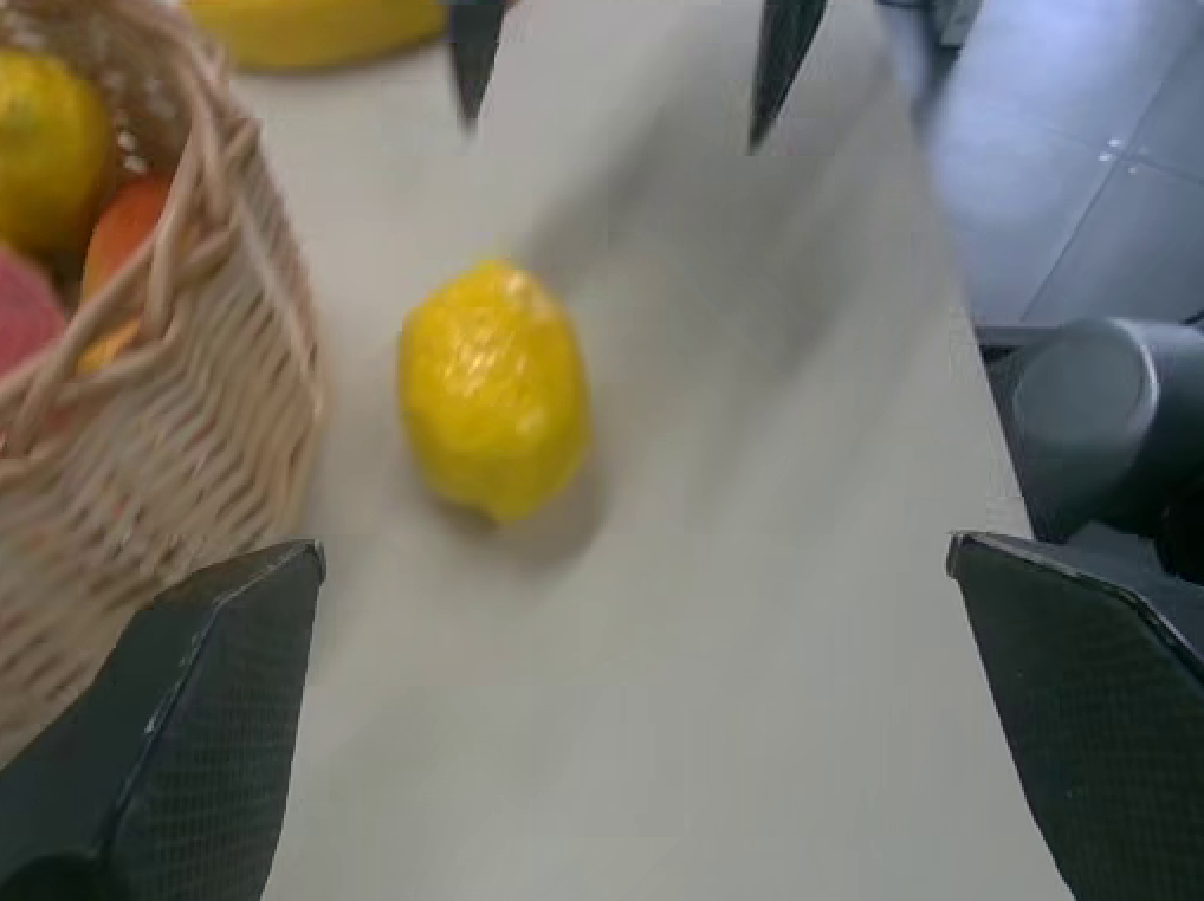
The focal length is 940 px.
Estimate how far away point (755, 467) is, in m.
0.275
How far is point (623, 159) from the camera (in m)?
0.348
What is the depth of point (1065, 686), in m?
0.080
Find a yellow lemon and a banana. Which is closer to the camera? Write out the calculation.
Yellow lemon: pixel (493, 389), depth ~ 23.8 cm
Banana: pixel (351, 13), depth ~ 35.6 cm
Compare the depths: 23.8 < 35.6
Closer to the camera: yellow lemon
